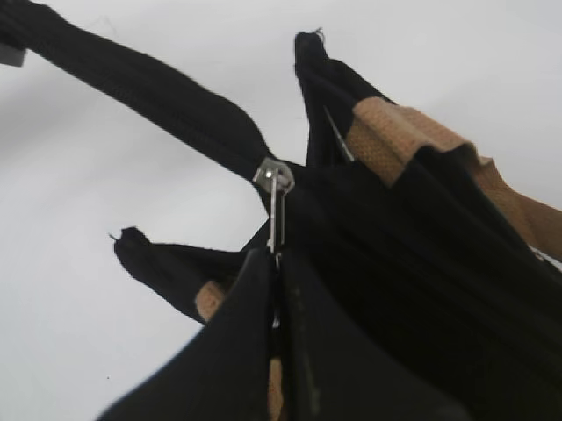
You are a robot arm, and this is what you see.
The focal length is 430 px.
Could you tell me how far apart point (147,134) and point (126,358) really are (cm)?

That's roughly 18.0 cm.

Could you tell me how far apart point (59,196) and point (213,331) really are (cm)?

That's roughly 34.0 cm.

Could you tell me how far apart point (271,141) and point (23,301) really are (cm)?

That's roughly 23.7 cm.

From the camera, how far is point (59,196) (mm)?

That's 368 mm.

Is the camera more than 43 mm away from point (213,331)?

Yes

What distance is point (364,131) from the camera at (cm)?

About 15.2 cm from the camera.

